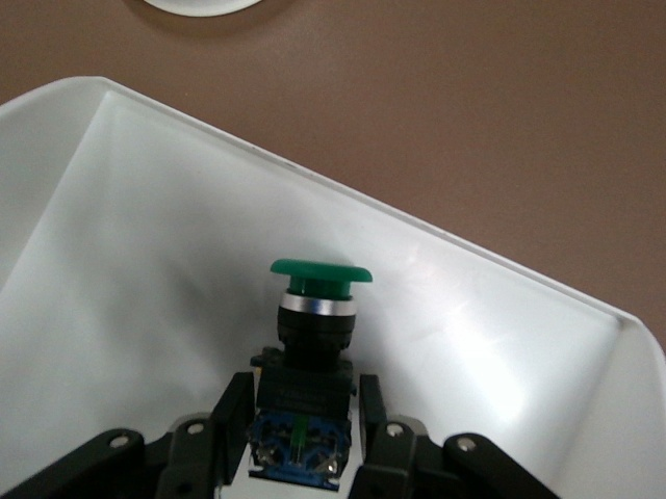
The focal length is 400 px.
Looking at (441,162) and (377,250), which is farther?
(441,162)

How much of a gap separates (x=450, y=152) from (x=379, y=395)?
16.6cm

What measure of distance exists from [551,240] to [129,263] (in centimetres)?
23.3

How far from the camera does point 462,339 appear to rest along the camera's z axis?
0.177 meters

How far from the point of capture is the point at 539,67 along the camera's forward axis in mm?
249

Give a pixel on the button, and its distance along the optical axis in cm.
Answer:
[313,342], 14.7 cm

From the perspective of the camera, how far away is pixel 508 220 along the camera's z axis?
24.4 cm

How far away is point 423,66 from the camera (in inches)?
10.00

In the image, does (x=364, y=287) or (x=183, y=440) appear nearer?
(x=183, y=440)

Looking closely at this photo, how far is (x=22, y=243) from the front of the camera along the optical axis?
0.178 metres

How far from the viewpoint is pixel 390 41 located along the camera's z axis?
25.7 centimetres

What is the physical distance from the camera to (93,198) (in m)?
0.188

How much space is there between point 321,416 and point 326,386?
0.034 feet

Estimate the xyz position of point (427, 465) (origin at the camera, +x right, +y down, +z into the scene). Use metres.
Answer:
(0.025, 0.058, 0.107)

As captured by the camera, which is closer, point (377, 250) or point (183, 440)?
point (183, 440)

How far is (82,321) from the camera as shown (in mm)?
187

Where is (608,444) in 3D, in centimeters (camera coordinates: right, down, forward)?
(10.3, 7.3, 15.0)

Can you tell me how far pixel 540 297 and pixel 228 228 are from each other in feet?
0.467
